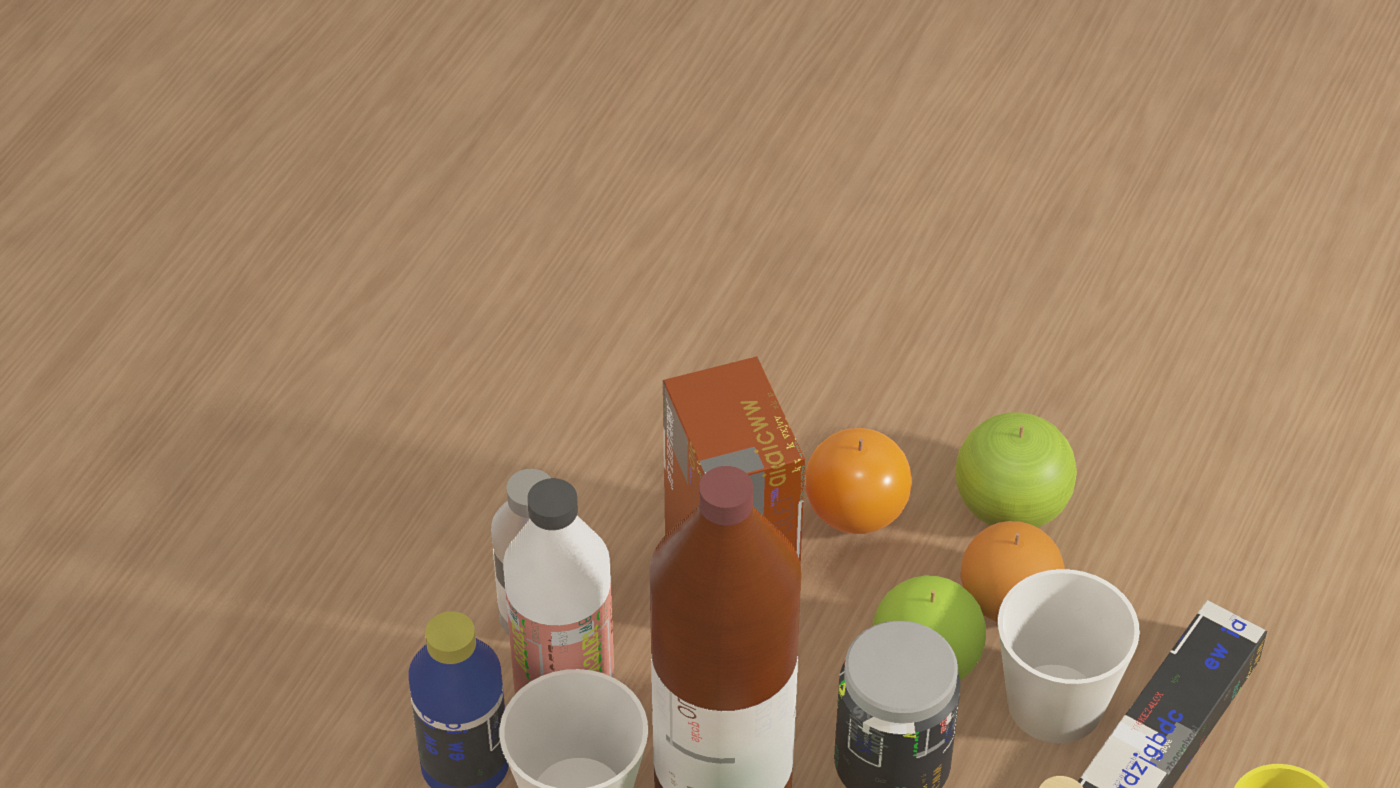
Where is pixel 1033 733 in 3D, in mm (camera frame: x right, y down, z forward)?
(216, 220, 1810)

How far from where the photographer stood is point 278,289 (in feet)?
6.804

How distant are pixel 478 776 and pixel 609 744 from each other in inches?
3.38

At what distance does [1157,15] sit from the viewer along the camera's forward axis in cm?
227.2

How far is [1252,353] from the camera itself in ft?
6.667

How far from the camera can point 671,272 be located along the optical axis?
208.5 centimetres

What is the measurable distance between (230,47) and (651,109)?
0.347m

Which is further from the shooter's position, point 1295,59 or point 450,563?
point 1295,59

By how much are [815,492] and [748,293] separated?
23.2 centimetres

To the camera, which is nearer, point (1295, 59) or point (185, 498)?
point (185, 498)

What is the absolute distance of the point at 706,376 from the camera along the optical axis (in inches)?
70.87

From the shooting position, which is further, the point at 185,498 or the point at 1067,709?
the point at 185,498

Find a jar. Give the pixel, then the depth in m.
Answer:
(897, 708), 1.696 m

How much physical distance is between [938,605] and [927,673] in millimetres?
94

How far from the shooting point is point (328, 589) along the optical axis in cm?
189.3

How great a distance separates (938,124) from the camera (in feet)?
7.181

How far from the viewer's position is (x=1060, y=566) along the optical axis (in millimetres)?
1846

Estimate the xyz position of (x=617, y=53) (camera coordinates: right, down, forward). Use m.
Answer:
(-0.066, -0.274, 2.243)
